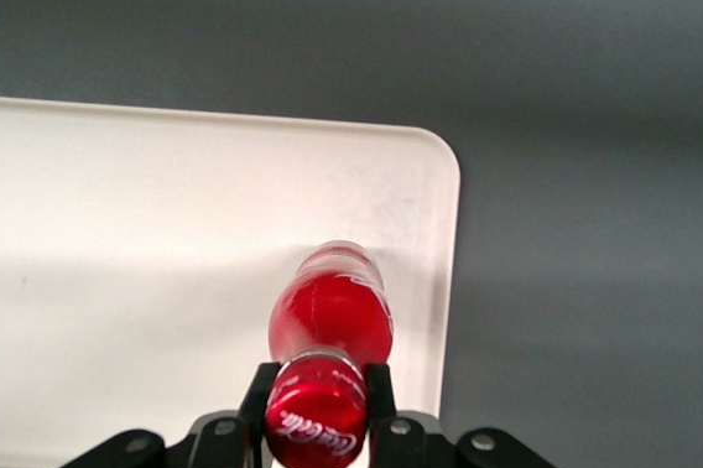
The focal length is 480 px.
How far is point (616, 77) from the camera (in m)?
0.335
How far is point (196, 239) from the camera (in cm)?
33.6
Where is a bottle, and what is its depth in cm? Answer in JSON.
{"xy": [332, 328], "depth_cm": 15.9}
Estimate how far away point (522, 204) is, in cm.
33.9
